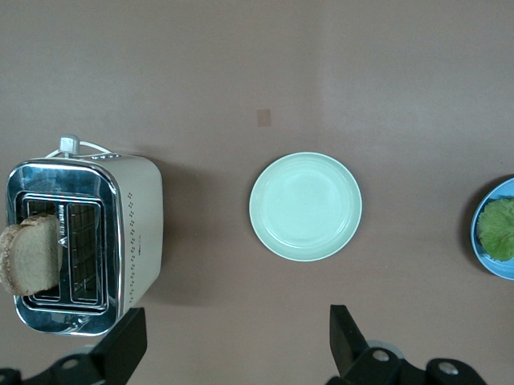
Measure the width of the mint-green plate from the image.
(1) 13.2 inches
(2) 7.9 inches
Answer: 2
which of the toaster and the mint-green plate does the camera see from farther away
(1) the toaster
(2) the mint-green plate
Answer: 2
